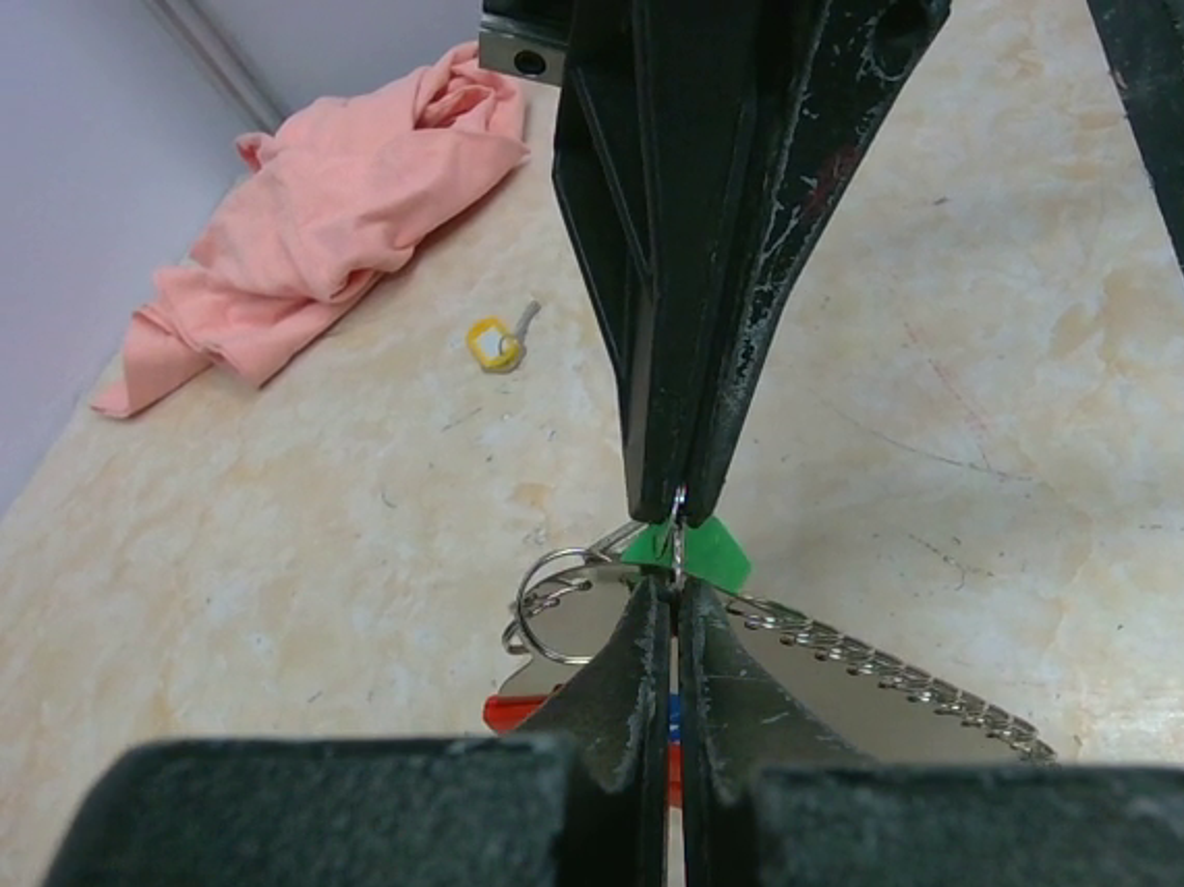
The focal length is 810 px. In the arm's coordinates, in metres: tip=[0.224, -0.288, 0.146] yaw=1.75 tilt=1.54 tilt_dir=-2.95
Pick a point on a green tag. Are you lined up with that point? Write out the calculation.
Green tag: pixel (716, 558)
Where the gripper would land, going straight down: (864, 810)
Offset right in the picture ≈ 0.005 m (measured in the arm's xy plane; from this camera angle, the point appears left of the landing spot)
Offset up in the picture ≈ 0.011 m
Picture right, in the arm's axes = (cos(yaw), sin(yaw)) = (cos(1.75), sin(1.75)) = (-0.178, 0.984)
Picture up, in the arm's axes = (-sin(yaw), cos(yaw)) = (-0.984, -0.178)
Move = offset right · picture right + offset up · picture up = 0.005 · (-0.178, 0.984) + 0.011 · (-0.984, -0.178) = (-0.012, 0.003) m
Goal = tip + move = (0.224, -0.288) + (-0.012, 0.003) = (0.212, -0.285) m
Distance to move = √((-0.012)² + 0.003²) = 0.012 m
Lined up (within 0.02 m)? 0.012 < 0.02, so yes
